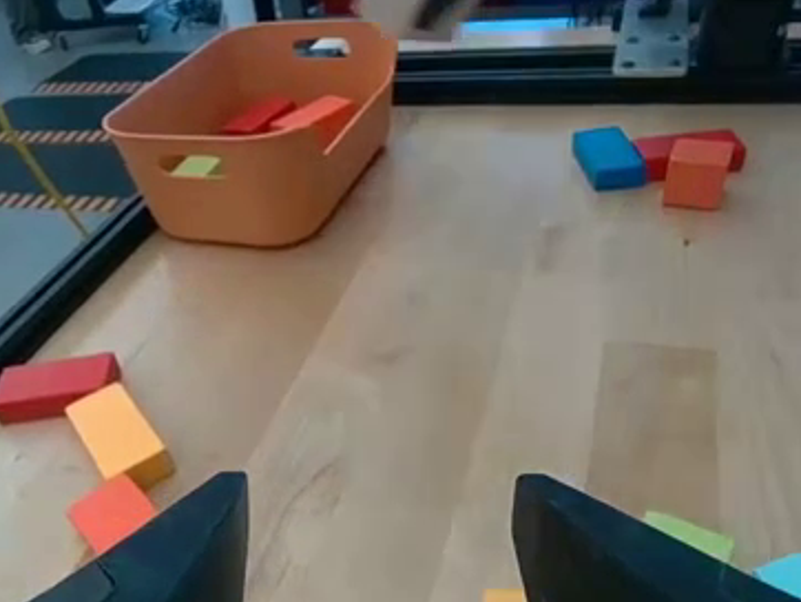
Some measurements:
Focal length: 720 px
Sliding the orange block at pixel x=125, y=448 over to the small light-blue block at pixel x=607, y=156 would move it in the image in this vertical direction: up.
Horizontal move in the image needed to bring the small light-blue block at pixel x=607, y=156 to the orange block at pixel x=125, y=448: left.
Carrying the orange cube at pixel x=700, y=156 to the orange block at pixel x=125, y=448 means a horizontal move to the left in the frame.
